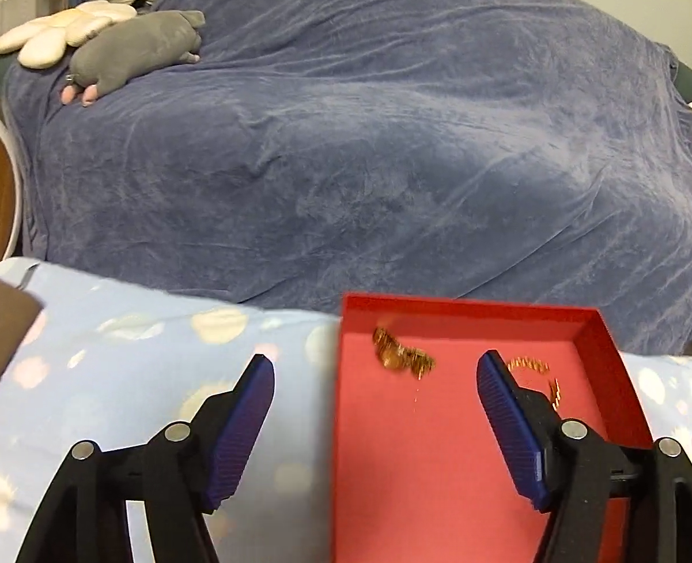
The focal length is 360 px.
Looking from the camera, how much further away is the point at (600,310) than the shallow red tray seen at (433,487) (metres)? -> 0.487 m
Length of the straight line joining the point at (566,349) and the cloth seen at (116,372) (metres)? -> 0.405 m
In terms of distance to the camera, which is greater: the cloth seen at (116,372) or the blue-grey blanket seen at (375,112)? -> the blue-grey blanket
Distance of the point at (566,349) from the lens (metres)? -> 0.297 m
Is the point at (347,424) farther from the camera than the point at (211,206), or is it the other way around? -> the point at (211,206)
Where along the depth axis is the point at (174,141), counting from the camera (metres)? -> 0.629 m
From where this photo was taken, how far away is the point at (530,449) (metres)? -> 0.068 m
